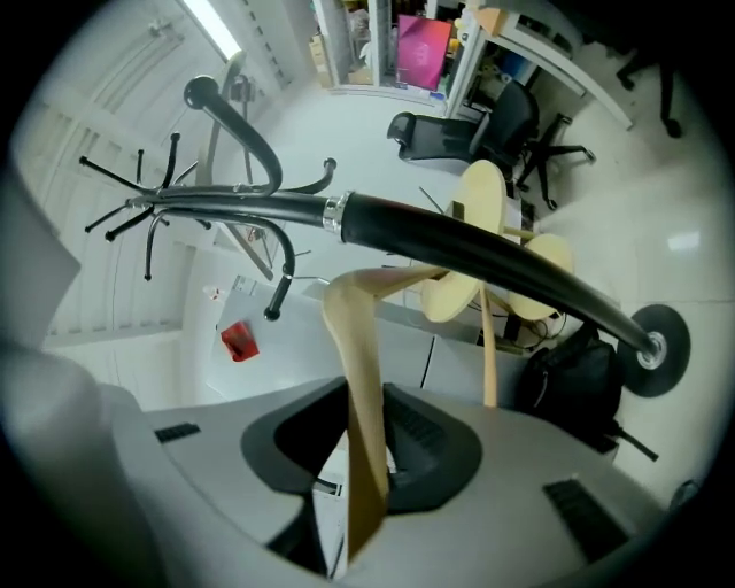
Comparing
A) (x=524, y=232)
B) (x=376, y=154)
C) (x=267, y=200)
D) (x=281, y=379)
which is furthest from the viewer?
(x=376, y=154)

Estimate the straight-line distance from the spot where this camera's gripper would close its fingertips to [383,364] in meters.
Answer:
0.508

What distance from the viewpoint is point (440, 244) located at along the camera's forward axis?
138 mm

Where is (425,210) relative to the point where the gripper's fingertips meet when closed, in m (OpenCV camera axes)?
(0.058, -0.122, 0.033)

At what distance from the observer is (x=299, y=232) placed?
3.143 ft

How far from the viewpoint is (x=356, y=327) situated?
0.123 m

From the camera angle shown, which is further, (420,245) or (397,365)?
(397,365)

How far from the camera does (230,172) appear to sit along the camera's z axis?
1.037m

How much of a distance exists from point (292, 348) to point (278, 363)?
0.079 m

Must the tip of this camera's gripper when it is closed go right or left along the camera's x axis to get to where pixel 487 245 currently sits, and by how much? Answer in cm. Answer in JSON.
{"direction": "right", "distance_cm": 11.3}

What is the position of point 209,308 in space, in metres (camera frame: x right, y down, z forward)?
(-1.360, 0.167, 1.186)

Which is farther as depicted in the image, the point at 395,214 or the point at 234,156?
the point at 234,156

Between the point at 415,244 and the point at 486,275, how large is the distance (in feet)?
0.246

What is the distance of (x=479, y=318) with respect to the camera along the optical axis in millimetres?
811

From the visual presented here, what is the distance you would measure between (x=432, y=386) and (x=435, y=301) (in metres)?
0.305

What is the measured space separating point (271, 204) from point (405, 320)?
817mm

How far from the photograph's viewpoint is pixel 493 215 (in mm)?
332

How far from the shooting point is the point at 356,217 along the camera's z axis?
0.143 metres

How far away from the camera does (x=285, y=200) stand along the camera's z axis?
155 mm

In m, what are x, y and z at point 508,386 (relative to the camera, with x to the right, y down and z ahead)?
(0.569, 0.394, 0.531)

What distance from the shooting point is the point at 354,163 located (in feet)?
3.225

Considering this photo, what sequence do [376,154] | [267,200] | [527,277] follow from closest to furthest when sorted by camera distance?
1. [527,277]
2. [267,200]
3. [376,154]

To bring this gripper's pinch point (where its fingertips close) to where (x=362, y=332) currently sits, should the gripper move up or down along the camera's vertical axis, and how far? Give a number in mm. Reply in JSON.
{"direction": "up", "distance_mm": 22}

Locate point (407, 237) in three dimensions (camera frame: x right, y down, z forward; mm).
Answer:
(34, -44, 141)

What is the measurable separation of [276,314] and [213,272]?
1527 mm

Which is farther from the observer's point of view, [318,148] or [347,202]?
[318,148]

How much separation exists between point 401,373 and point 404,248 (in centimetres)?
53.2
